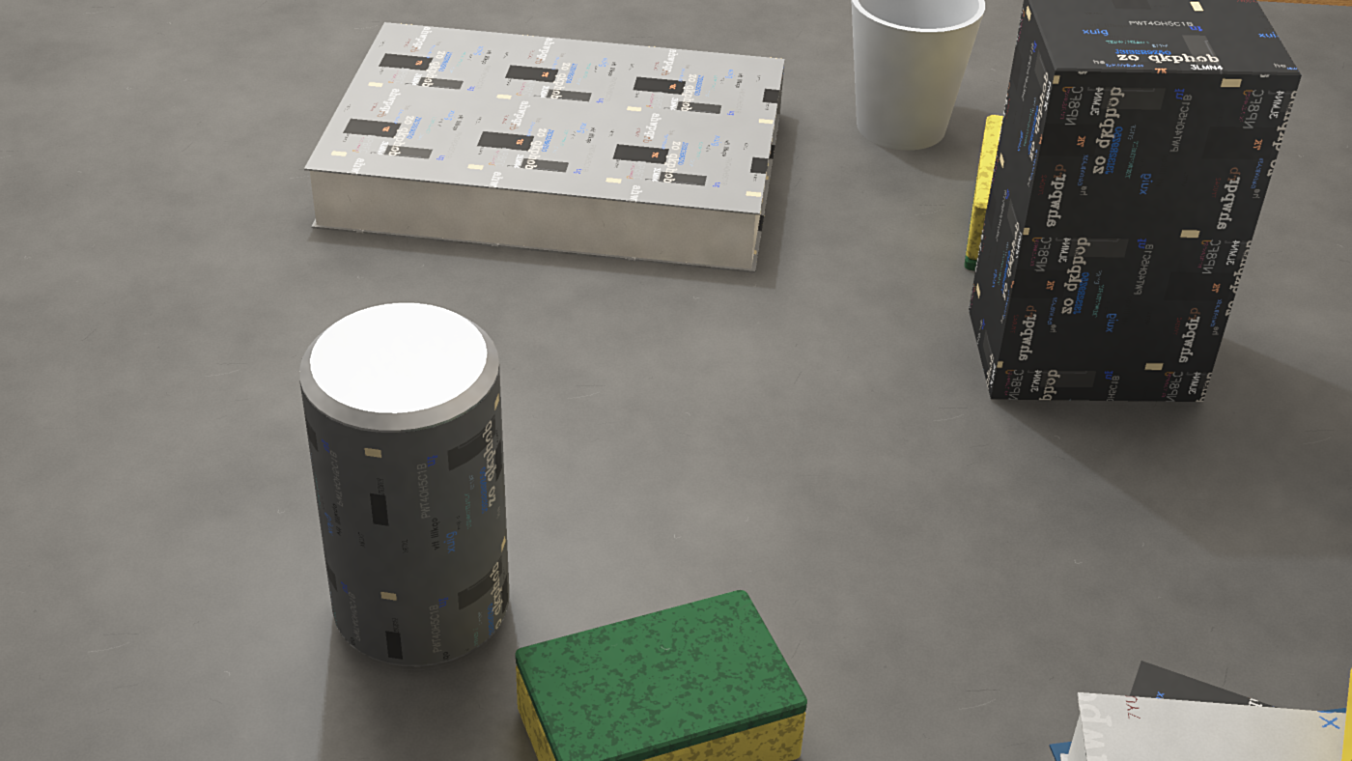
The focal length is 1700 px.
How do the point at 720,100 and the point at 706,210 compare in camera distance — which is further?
the point at 720,100

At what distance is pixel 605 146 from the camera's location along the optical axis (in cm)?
83.5

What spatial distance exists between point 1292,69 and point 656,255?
0.995 ft

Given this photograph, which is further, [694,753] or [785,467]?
[785,467]

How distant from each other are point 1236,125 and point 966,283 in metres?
0.18

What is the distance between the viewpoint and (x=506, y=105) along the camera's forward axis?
0.86 metres

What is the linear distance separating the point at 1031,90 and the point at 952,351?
5.53 inches

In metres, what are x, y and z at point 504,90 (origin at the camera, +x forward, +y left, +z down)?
(0.874, 0.088, -0.149)

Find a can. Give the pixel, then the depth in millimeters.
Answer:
(409, 481), 559 millimeters

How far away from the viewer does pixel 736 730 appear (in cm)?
56.9

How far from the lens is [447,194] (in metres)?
0.81

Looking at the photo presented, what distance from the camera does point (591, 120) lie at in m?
0.85

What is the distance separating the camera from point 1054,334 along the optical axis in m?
0.73

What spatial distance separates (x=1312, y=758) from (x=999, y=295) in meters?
0.27

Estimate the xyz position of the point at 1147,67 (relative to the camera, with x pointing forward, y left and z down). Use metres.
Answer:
(0.647, -0.179, -0.119)

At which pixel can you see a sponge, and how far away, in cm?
(664, 689), 57.7 cm

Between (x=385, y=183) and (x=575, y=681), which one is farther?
(x=385, y=183)

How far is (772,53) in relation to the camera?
983 mm

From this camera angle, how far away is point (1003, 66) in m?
0.98
